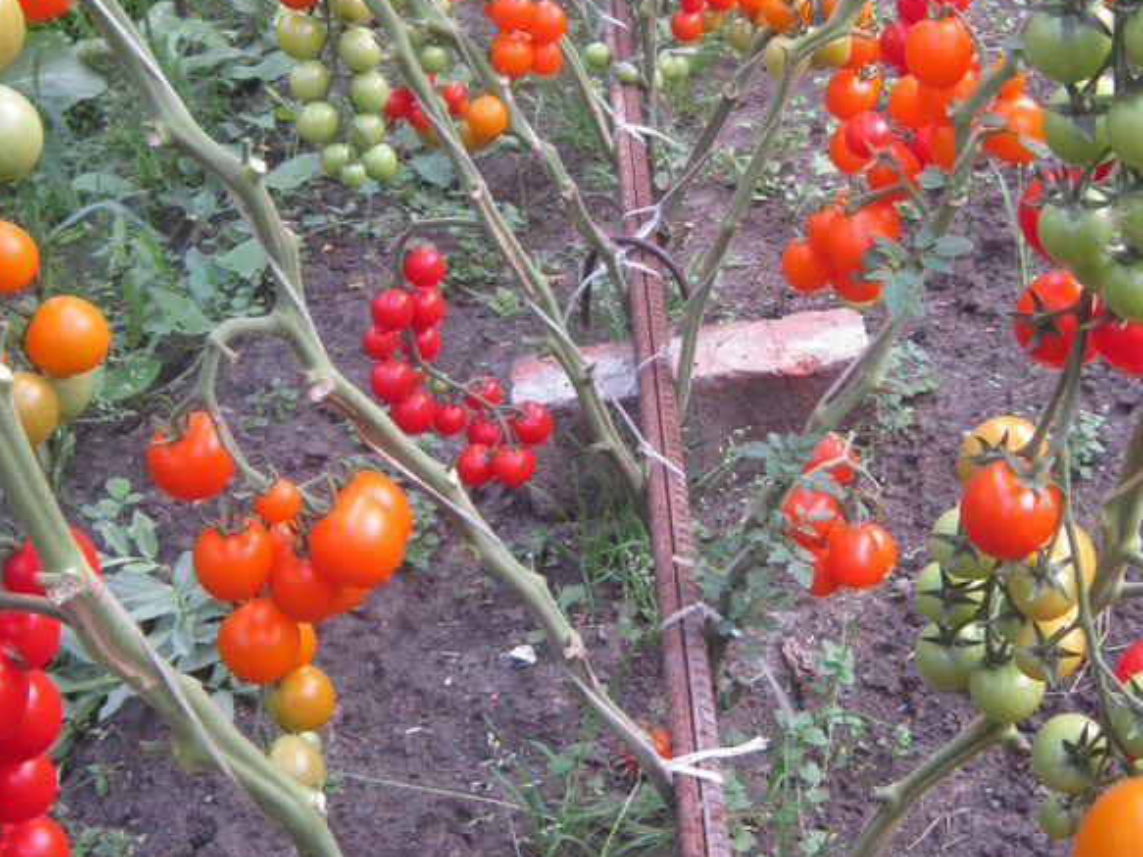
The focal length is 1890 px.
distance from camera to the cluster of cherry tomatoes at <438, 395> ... 116.1 cm.
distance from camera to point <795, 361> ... 128.8 cm.
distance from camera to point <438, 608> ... 120.4 cm.
